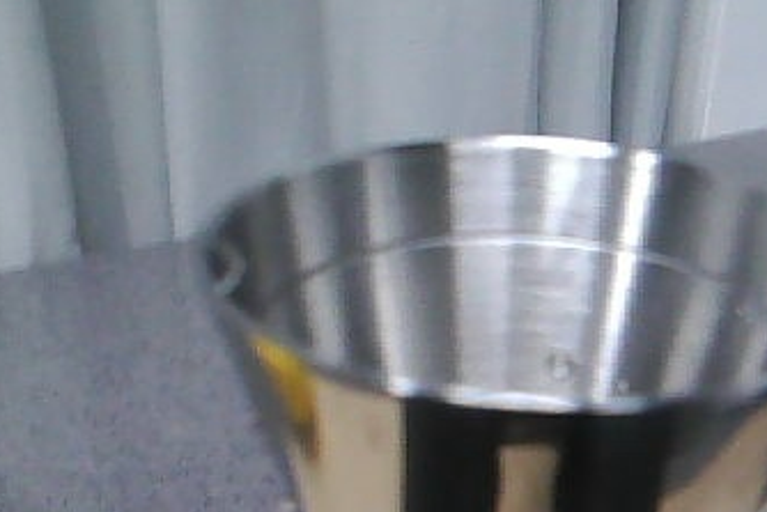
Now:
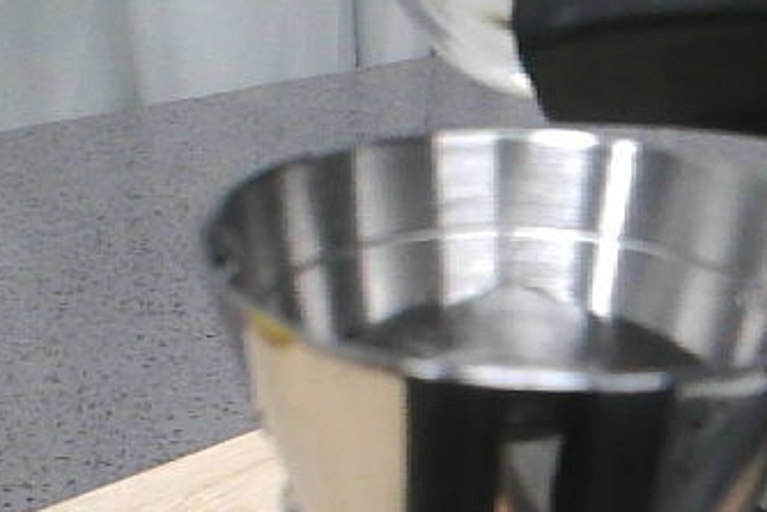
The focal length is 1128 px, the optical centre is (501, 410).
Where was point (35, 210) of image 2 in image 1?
hidden
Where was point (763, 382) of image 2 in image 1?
moved
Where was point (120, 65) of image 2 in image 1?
hidden
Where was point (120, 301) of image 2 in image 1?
hidden
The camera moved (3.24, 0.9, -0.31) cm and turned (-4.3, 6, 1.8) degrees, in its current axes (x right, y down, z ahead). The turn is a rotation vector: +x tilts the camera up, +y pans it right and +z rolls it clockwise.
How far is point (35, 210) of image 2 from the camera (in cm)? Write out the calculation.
In image 1: hidden, so can't triangulate
Depth by eye ≈ 51.6 cm
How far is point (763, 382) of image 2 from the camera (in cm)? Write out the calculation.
In image 1: it moved, so can't triangulate
Depth by eye ≈ 6.9 cm
